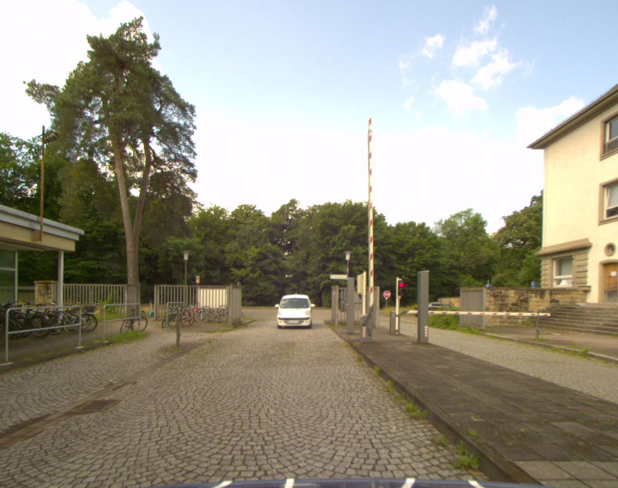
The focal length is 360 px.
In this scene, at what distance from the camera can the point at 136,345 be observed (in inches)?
438

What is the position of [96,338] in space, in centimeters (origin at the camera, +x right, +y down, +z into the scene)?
(-761, 333, 1195)

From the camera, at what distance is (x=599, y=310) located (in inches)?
693

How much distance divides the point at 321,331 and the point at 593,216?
54.8 feet

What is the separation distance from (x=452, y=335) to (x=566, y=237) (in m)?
11.3

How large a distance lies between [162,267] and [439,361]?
52.1 metres

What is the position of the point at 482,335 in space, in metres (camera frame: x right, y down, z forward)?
(8.55, 4.56, 17.56)

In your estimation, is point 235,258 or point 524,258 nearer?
point 524,258

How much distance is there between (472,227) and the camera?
265ft

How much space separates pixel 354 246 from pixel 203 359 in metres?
50.7

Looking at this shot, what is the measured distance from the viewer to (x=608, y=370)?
934 cm

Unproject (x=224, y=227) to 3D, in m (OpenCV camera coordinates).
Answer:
(-15.55, -2.86, 65.59)

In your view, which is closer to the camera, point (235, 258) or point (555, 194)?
point (555, 194)

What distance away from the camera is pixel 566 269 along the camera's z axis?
76.9 ft

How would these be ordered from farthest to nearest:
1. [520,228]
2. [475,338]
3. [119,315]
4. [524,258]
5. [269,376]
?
[520,228] > [524,258] > [119,315] > [475,338] > [269,376]

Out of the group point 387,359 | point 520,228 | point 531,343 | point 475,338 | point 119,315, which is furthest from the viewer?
point 520,228

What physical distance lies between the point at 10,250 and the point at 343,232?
49422 mm

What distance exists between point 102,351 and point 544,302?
22085 mm

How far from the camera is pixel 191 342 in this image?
41.3 feet

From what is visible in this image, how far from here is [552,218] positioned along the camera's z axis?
2441 cm

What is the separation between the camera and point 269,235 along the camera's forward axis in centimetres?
7883

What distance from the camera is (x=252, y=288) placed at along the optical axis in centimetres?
6013

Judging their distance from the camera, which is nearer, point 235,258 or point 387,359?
point 387,359
